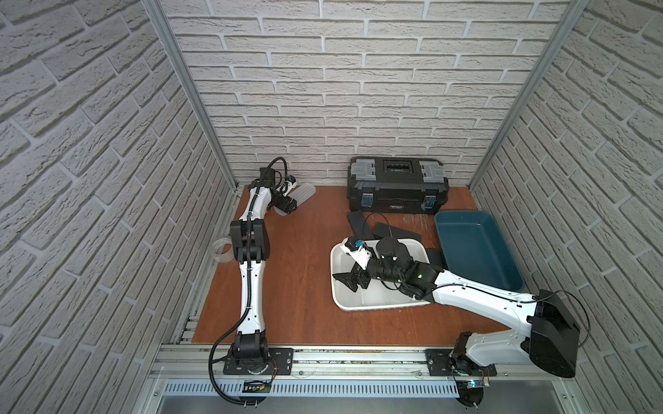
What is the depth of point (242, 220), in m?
0.725
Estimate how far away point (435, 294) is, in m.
0.542
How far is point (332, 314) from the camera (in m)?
0.851
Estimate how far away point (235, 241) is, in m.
0.711
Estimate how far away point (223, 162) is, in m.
1.134
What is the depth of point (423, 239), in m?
1.041
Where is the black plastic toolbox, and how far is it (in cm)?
(376, 184), 99.8 cm
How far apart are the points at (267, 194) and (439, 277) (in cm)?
59.5
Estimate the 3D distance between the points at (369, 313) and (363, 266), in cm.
28.1
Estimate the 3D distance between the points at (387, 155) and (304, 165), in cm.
39.2
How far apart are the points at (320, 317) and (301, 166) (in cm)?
68.4
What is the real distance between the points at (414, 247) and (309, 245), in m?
0.413
